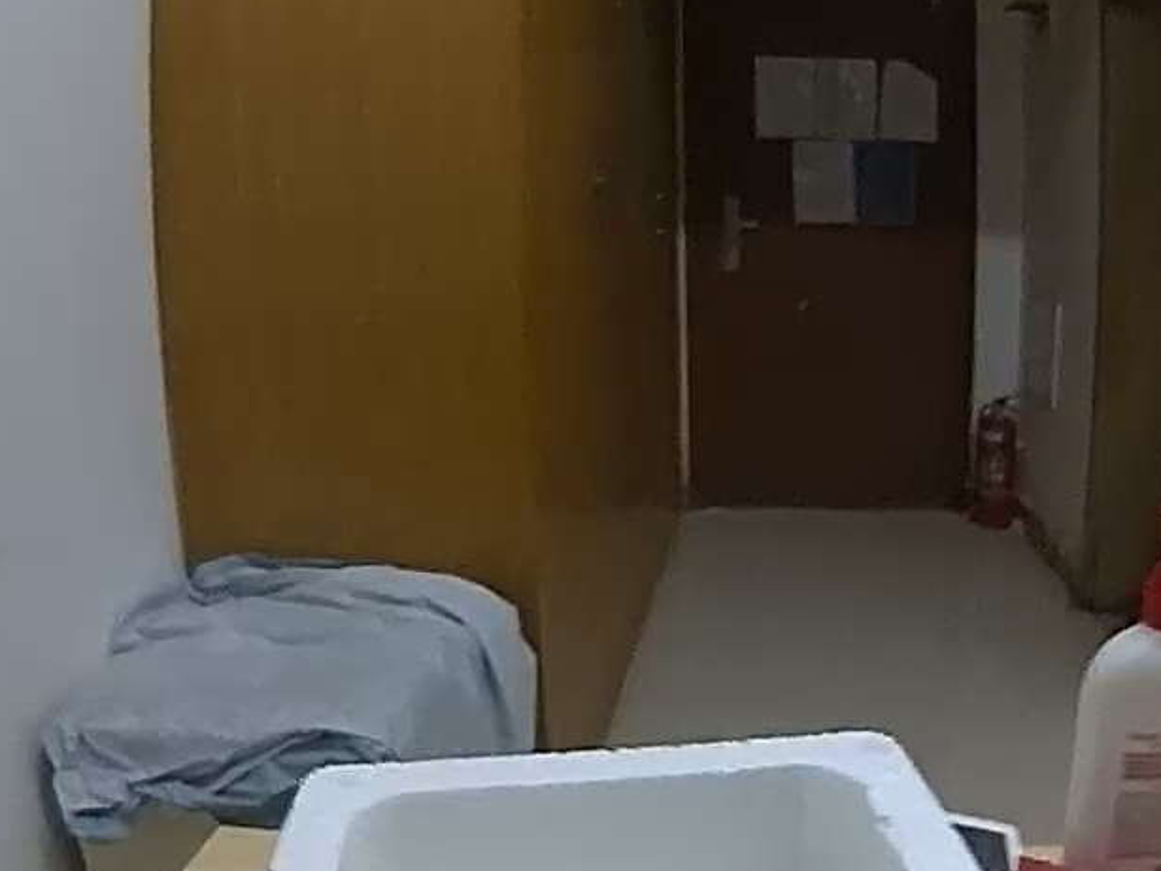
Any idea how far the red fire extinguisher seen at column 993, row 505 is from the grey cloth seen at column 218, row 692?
314.3 cm
